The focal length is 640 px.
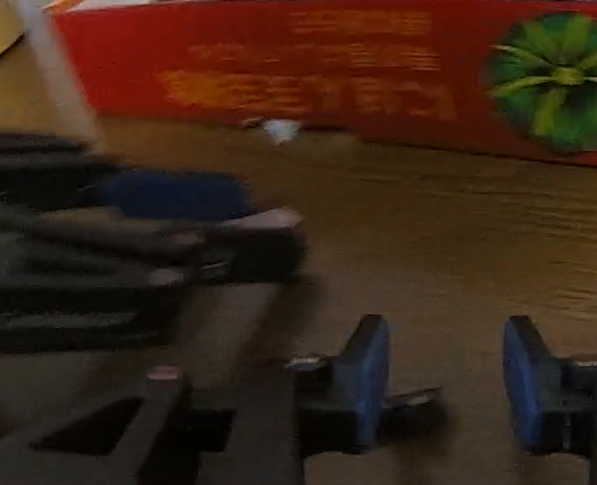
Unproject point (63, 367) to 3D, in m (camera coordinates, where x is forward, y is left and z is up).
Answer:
(0.226, 0.088, -0.046)

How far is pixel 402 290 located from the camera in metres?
0.209

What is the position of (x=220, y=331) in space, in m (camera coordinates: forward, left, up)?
(0.219, 0.027, -0.030)

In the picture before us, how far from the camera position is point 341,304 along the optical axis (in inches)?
8.34

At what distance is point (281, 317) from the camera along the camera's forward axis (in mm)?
215

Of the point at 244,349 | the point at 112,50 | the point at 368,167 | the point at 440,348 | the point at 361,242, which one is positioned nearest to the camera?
the point at 440,348

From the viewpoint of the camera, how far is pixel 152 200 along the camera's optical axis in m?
0.223

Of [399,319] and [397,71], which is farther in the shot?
[397,71]

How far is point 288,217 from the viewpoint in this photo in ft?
0.733

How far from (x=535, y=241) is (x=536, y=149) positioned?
0.140 feet

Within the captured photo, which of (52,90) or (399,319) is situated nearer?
(399,319)

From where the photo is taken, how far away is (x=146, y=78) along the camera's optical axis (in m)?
0.324

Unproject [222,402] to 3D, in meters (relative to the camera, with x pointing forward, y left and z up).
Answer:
(0.095, 0.012, -0.024)

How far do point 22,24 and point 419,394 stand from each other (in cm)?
57.3

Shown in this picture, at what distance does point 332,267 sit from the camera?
22.6 cm

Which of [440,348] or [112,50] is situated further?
[112,50]

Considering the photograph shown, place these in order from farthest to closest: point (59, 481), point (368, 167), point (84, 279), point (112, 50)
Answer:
point (112, 50)
point (368, 167)
point (84, 279)
point (59, 481)

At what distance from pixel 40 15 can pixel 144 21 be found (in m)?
0.409

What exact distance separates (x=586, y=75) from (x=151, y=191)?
6.06 inches

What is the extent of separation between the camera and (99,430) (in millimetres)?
85

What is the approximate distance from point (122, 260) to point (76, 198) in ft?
0.222

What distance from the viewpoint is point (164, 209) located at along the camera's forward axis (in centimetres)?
22.5
